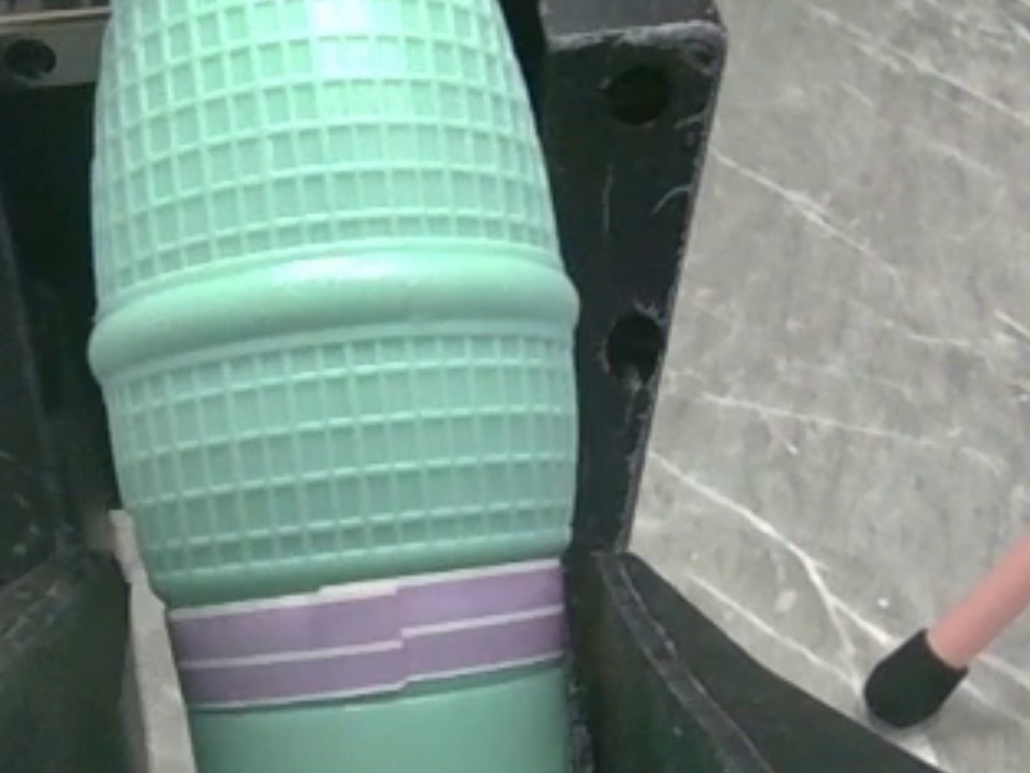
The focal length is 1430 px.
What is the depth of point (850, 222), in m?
0.540
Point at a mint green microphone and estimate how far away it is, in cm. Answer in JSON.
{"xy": [343, 455], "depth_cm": 12.5}
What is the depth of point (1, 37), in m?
0.154
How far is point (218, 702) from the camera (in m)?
0.128
